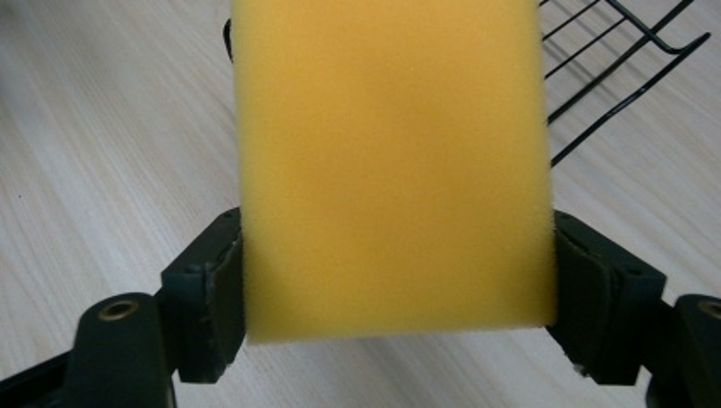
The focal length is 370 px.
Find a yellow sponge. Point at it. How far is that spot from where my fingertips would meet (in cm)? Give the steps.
Where the fingertips would meet: pixel (389, 225), depth: about 11.2 cm
Yellow sponge: pixel (397, 189), depth: about 7.9 cm
Ahead = object depth - fingertip depth = 7.9 - 11.2 = -3.3 cm
Right of the fingertips: about -0.1 cm
Down from the fingertips: about -1.0 cm
Straight-line distance = sqrt(ahead^2 + right^2 + down^2) = sqrt((-3.3)^2 + (-0.1)^2 + (-1.0)^2) = 3.4 cm
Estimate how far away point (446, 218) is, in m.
0.08
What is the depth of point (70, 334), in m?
0.18
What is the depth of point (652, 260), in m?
0.20
